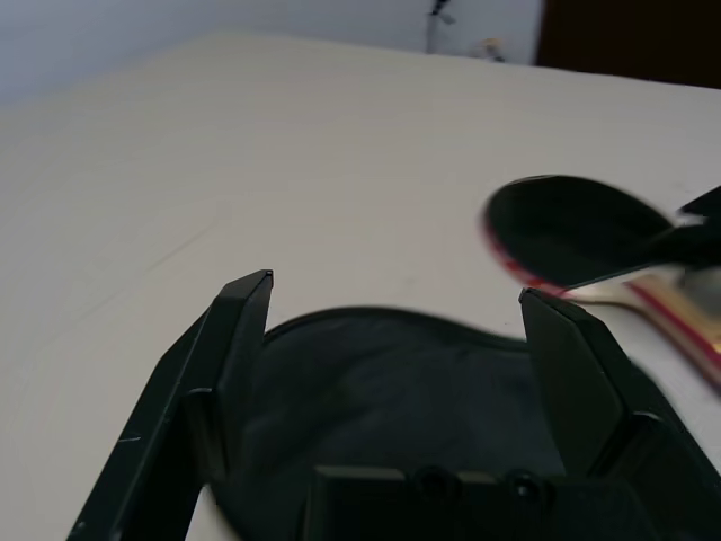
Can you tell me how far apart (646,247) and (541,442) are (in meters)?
0.206

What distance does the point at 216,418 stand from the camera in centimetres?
8.0

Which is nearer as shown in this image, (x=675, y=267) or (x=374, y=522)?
(x=374, y=522)

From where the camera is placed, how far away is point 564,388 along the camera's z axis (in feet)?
0.332

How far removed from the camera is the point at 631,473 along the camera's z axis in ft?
0.269

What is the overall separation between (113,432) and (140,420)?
0.245 m

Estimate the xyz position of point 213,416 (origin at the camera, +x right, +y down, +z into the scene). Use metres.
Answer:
(-0.027, 0.026, 0.080)

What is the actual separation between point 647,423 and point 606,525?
0.029 meters

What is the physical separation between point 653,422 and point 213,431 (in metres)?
0.078

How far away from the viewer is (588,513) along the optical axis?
57 mm

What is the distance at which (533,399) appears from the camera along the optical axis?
27.3cm

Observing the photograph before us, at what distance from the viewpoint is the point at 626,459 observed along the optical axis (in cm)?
8.2

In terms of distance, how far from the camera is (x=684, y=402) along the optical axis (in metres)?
0.265

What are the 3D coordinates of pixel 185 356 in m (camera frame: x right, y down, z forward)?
(-0.034, 0.016, 0.086)

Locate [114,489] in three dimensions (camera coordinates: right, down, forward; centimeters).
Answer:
(-3.4, 3.0, 6.1)

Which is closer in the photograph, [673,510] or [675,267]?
[673,510]

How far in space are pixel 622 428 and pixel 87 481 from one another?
277 millimetres

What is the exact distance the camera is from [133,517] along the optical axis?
2.32 inches

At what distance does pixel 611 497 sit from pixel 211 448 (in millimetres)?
66

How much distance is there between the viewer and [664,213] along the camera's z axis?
1.325ft
